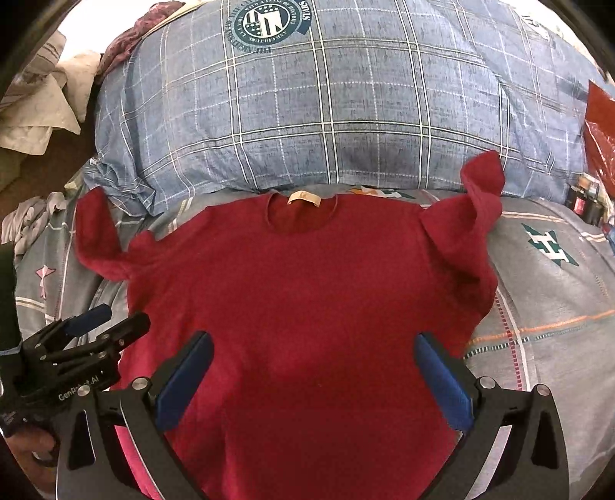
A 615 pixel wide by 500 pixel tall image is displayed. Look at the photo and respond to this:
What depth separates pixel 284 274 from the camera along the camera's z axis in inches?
9.41

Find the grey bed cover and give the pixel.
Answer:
(550, 277)

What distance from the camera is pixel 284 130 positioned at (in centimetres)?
34.2

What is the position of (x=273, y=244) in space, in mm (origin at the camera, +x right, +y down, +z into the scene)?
(-41, -18, 273)

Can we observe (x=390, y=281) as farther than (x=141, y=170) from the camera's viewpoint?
No

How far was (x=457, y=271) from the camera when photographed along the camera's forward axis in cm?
18.0

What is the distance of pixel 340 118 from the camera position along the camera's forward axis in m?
0.32

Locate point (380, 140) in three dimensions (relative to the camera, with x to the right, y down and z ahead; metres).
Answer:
(0.111, -0.186, 0.328)

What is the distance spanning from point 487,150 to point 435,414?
0.39 metres

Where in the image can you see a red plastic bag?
(599,146)

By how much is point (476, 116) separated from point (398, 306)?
343 mm

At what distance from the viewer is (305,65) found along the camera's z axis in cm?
28.6

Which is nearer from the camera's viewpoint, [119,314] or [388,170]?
[119,314]

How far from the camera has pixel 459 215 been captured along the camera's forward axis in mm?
194

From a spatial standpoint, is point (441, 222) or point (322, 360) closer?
point (322, 360)

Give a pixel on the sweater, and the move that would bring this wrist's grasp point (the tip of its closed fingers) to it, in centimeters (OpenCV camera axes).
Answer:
[299, 307], offset (-0.9, 0.5, 7.8)

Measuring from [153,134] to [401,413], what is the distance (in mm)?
580

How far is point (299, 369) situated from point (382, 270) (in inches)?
4.62

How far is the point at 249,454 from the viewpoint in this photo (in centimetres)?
12.2

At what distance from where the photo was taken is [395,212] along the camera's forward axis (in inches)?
10.80
